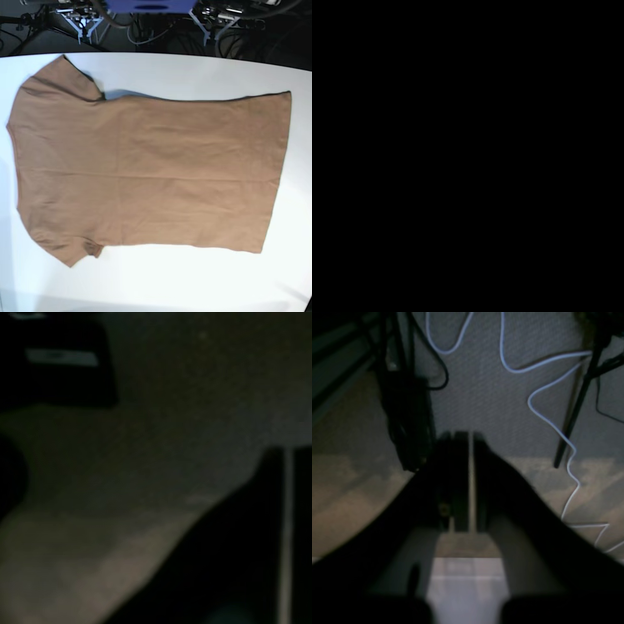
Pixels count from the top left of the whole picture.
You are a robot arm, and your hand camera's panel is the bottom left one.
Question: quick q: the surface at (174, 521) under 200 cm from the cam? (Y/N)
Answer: Y

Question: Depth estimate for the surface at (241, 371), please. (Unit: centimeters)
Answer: That's 63.0 cm.

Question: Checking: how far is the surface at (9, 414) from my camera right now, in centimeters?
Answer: 78.8 cm.

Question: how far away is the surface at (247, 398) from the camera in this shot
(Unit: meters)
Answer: The camera is 0.646 m from the surface at (247, 398).

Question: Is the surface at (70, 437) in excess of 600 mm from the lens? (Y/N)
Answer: Y

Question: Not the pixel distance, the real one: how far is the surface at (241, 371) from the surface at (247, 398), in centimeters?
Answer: The distance is about 3.8 cm.

